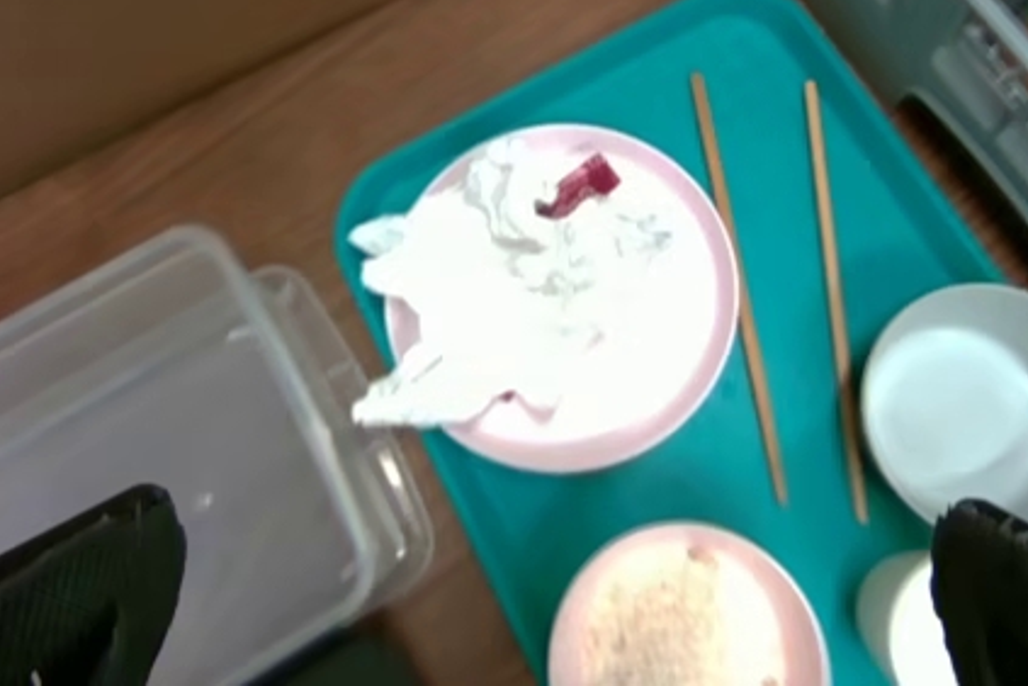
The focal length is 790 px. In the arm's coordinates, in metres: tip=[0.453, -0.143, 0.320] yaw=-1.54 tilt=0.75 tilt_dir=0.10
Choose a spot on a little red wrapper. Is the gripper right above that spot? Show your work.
Little red wrapper: at (577, 186)
Spot straight below the gripper: (598, 498)
Error right in the image ≈ -0.010 m
Error up in the image ≈ 0.156 m
Image right, in the arm's axes = (cos(yaw), sin(yaw)) = (cos(-1.54), sin(-1.54)) = (0.031, -1.000)
Image up, in the arm's axes = (-sin(yaw), cos(yaw)) = (1.000, 0.031)
Move = error right × image right + error up × image up = -0.010 × (0.031, -1.000) + 0.156 × (1.000, 0.031) = (0.156, 0.015) m
New position = tip + move = (0.453, -0.143) + (0.156, 0.015) = (0.609, -0.128) m
Length of the move = √(0.156² + 0.015²) = 0.157 m
Lined up (within 0.02 m)? 0.157 ≥ 0.02, so no
